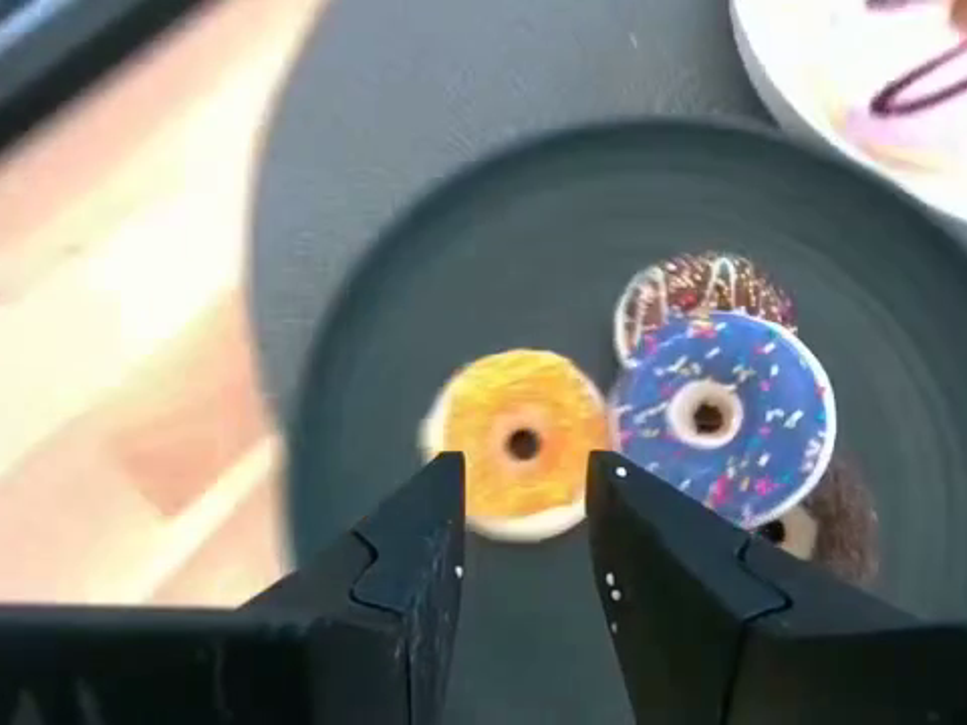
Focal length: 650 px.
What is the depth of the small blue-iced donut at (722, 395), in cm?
13.5
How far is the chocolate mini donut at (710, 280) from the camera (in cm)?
16.7
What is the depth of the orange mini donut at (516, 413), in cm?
15.6
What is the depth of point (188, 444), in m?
0.188
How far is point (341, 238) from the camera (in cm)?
20.3
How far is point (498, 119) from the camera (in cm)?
21.3
